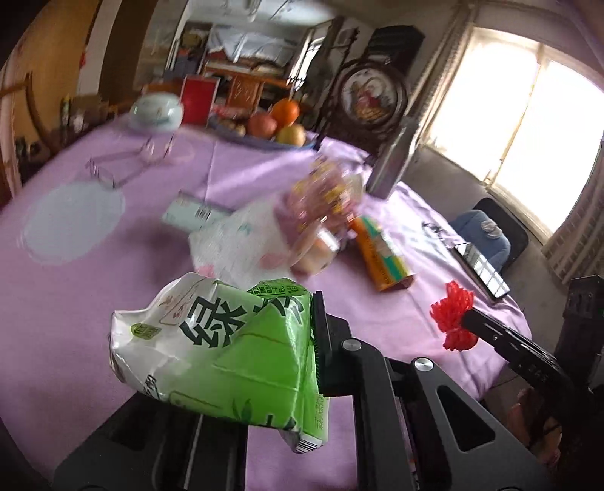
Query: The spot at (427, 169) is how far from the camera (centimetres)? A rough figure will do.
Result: Depth: 138 centimetres.
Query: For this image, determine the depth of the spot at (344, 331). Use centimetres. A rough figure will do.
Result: Approximately 9 centimetres.
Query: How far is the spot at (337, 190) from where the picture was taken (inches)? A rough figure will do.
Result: About 9 inches.
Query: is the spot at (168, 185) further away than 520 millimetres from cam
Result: No.
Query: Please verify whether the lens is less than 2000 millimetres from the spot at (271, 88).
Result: No.
